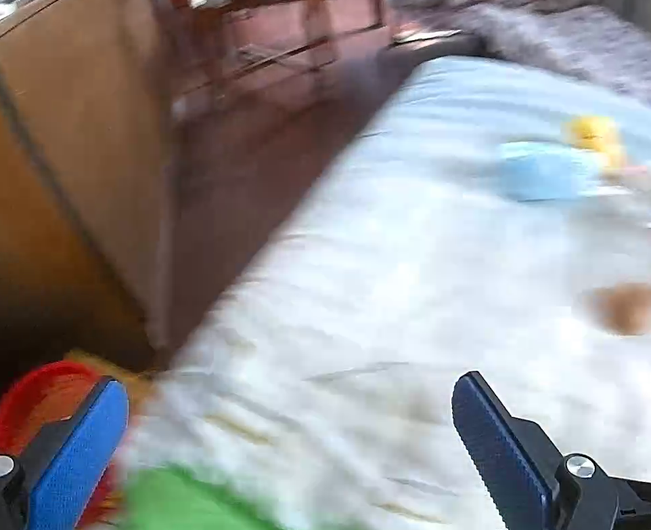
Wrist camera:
the spot at (x=404, y=354) observed depth - 20.6 centimetres
the spot at (x=224, y=371) observed depth - 21.2 centimetres
the white bedcover at (x=424, y=303) observed depth - 22.4 centimetres
the blue packet at (x=546, y=175) observed depth - 24.7 centimetres
the spot at (x=616, y=209) observed depth - 25.1 centimetres
the spot at (x=235, y=436) observed depth - 18.7 centimetres
nearest pick (the spot at (x=148, y=30), the spot at (x=373, y=1)) - the spot at (x=148, y=30)
